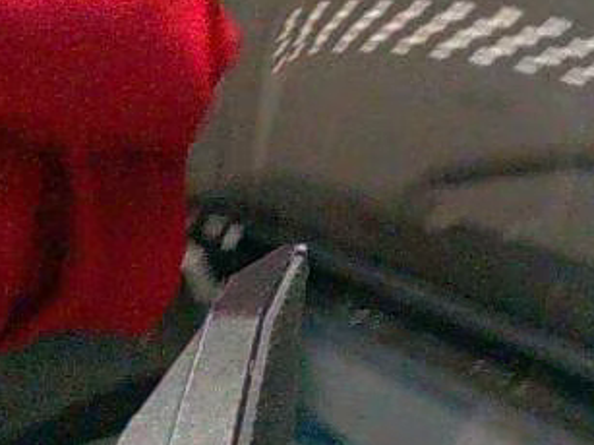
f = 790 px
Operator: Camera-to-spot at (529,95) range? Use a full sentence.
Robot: The estimated depth of the spot at (529,95) from the camera is 324 millimetres.
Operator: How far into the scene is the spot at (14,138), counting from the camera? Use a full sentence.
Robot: Measured from the camera, the spot at (14,138) is 305 millimetres away.
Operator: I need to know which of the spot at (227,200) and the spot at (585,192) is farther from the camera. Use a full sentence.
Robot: Given the spot at (227,200) and the spot at (585,192), the farther one from the lens is the spot at (227,200).
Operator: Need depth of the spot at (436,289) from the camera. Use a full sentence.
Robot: In this image, the depth of the spot at (436,289) is roughly 401 millimetres.
